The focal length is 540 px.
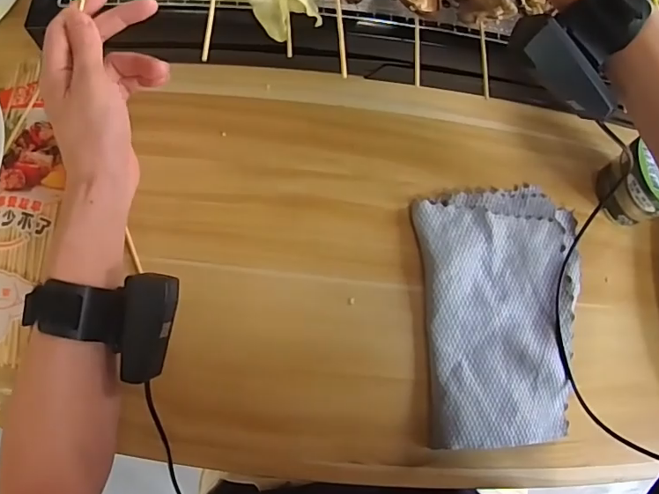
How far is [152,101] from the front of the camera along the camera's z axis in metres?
0.412

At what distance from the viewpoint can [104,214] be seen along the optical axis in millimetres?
316

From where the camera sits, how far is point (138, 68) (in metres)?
0.353

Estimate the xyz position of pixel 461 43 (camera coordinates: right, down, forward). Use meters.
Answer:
(0.119, -0.161, 0.419)

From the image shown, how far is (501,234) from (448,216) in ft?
0.165

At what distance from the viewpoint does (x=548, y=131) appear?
469mm

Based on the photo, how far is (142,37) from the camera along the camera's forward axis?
1.534 ft

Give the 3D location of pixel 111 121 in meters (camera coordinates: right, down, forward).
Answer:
(-0.132, -0.080, 0.311)

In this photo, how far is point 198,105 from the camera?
422 mm

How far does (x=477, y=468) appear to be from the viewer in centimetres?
37.2

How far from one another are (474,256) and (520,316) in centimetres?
6.2

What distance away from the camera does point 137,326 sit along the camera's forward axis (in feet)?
1.056

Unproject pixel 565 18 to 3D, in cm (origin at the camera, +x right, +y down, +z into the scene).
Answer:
(14.6, -12.2, 27.0)

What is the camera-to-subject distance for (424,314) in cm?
40.9
